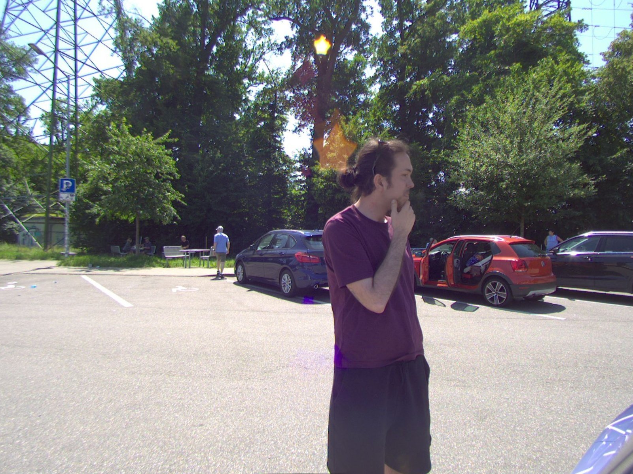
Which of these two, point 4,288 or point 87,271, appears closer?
point 4,288

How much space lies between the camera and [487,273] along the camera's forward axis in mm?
8566

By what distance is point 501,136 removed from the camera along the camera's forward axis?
57.9 ft

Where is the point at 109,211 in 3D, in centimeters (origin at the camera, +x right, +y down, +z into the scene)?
(-995, -120, 1859)

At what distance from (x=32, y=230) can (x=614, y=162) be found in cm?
4556

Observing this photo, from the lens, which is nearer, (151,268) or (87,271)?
(87,271)

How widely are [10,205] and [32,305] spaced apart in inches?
1534

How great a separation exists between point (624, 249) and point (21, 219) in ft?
152

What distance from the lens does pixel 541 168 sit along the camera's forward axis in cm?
1576

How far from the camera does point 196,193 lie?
87.0 feet

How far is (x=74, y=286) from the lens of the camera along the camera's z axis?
10.4 meters

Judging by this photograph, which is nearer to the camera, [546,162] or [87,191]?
[546,162]

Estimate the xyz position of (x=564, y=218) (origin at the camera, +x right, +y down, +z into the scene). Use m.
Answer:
(12.62, -0.91, 20.41)

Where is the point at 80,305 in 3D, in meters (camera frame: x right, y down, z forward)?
(-4.75, 1.33, 7.75)

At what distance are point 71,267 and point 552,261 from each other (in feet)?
54.7

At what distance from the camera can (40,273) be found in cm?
1362

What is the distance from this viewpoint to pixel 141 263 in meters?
16.3

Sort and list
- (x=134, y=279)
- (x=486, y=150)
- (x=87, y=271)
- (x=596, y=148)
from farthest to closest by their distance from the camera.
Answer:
1. (x=596, y=148)
2. (x=486, y=150)
3. (x=87, y=271)
4. (x=134, y=279)

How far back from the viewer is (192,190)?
25.7 meters

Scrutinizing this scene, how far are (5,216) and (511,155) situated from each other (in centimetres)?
4727

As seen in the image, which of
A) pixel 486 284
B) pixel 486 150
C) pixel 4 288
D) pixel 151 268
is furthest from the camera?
pixel 486 150

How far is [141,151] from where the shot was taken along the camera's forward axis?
17.5 m

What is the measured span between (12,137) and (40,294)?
53478mm
